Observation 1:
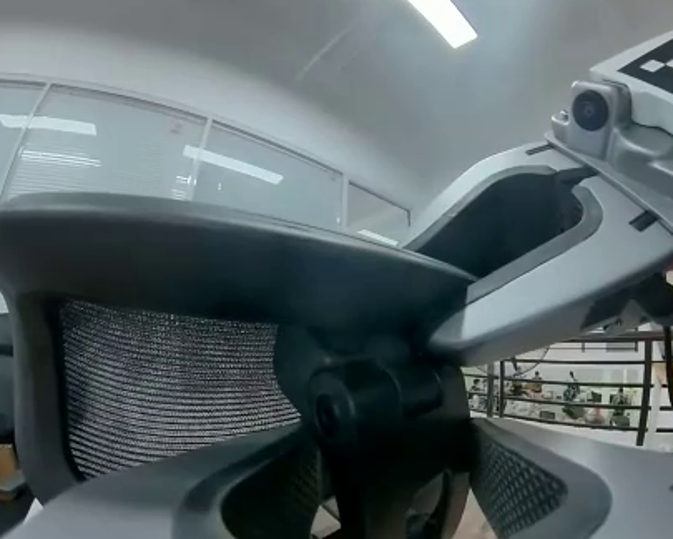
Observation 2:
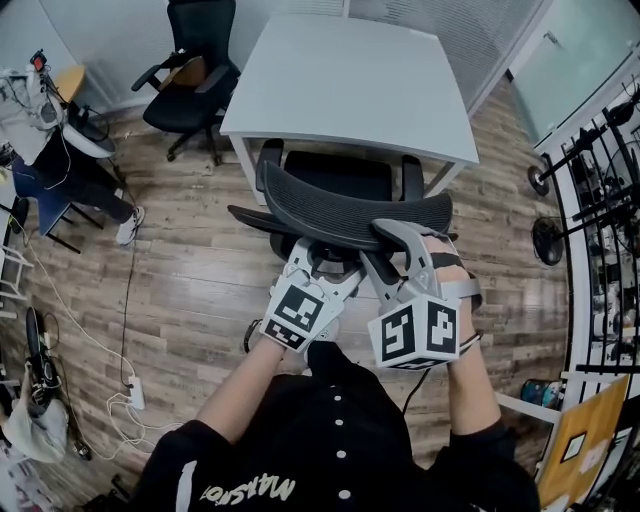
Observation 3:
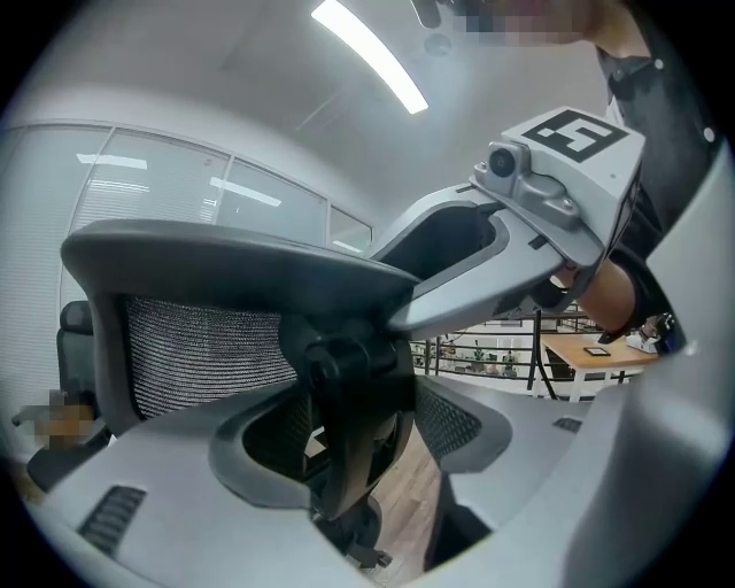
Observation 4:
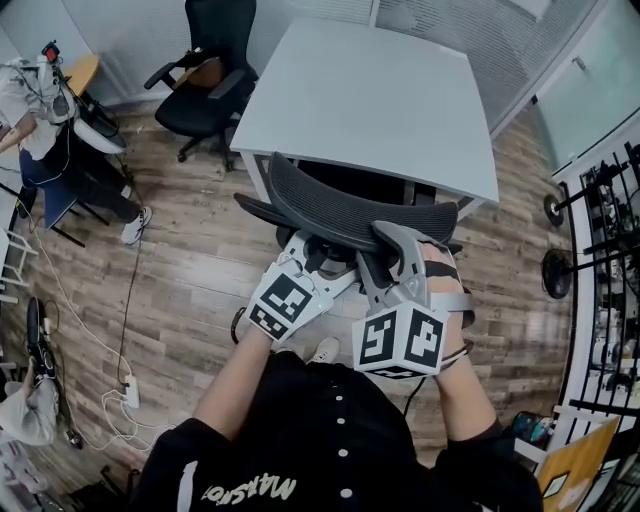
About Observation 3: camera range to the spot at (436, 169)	2.05 m
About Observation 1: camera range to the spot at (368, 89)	2.17 m
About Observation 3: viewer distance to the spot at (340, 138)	1.78 m
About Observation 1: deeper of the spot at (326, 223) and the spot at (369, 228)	The spot at (369, 228)
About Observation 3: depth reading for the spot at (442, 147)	1.77 m
